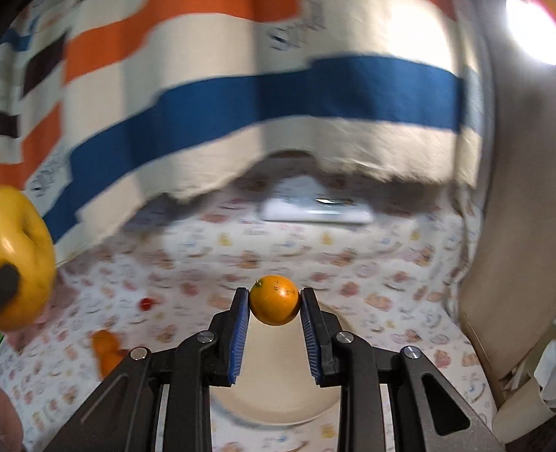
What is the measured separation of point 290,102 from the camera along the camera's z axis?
0.839 ft

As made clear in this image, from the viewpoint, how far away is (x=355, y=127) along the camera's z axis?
0.596 ft

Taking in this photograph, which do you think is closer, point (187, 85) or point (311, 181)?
point (187, 85)

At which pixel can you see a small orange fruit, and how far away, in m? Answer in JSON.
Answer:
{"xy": [273, 300], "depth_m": 0.108}

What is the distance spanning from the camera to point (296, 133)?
277 mm

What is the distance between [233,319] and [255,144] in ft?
0.732

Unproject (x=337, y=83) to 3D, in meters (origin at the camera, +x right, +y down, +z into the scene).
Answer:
(0.054, -0.129, 0.170)

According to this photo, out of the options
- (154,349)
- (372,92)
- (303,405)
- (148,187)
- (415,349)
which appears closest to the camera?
(415,349)

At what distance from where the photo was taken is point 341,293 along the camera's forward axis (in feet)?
1.116

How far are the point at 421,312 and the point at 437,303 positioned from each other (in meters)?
0.044

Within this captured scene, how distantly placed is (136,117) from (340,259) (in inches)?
12.48

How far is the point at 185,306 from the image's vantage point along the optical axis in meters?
0.346

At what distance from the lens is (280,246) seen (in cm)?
28.8

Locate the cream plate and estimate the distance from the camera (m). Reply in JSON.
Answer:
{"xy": [274, 396], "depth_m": 0.203}

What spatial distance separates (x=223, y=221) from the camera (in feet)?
0.978

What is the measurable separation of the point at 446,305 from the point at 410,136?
332 mm

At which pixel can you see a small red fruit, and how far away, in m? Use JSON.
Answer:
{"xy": [146, 303], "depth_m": 0.334}

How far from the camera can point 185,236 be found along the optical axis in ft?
0.961

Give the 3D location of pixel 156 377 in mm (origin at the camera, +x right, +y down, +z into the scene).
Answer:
(-43, 53, 58)

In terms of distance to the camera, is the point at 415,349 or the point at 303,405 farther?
the point at 303,405
